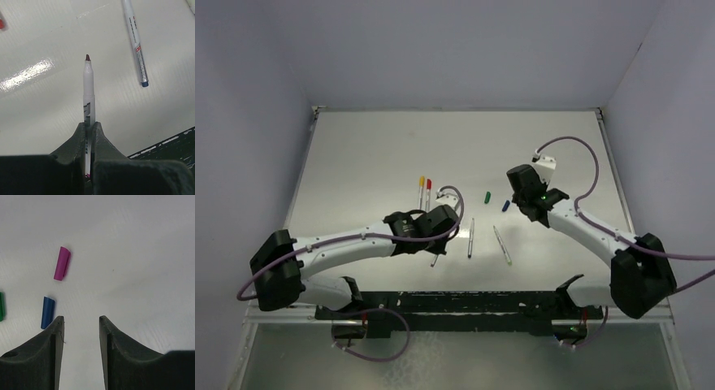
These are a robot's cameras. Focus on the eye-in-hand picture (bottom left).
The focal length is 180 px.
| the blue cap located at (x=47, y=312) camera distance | 23cm |
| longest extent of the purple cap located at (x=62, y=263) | 4cm |
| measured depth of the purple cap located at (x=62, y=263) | 23cm |
